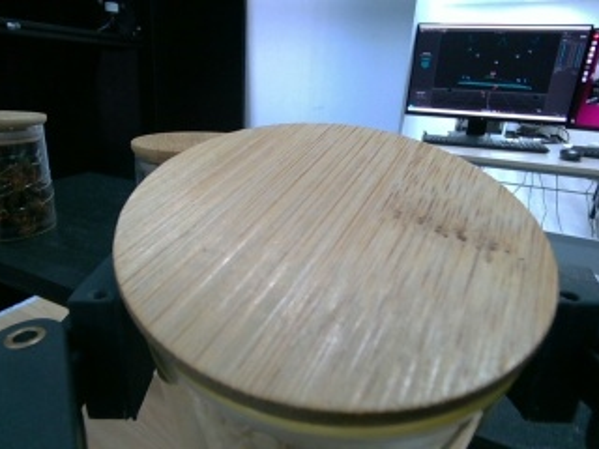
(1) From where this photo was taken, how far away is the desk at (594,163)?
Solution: 1.350 metres
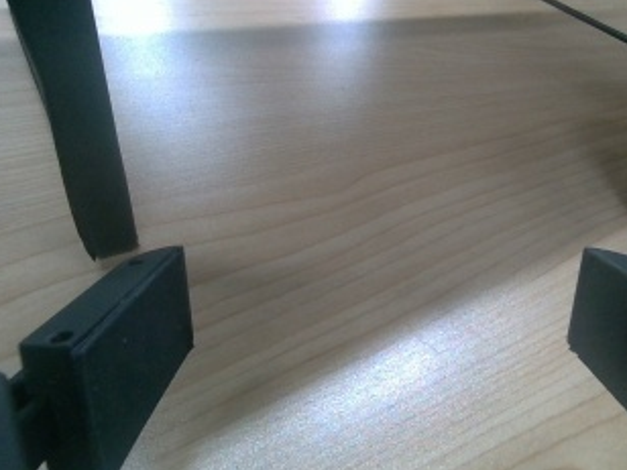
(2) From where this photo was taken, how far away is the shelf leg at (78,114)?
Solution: 0.104 metres
